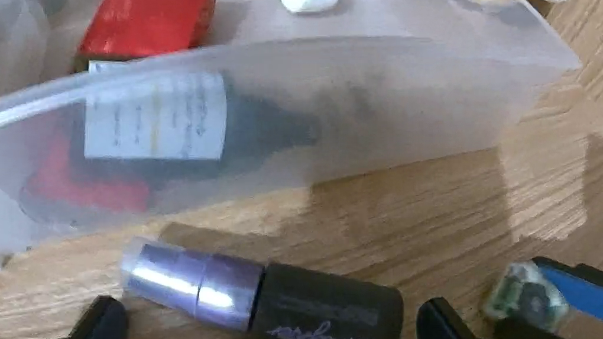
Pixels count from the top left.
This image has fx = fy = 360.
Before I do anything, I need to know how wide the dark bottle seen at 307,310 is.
Roughly 22 millimetres
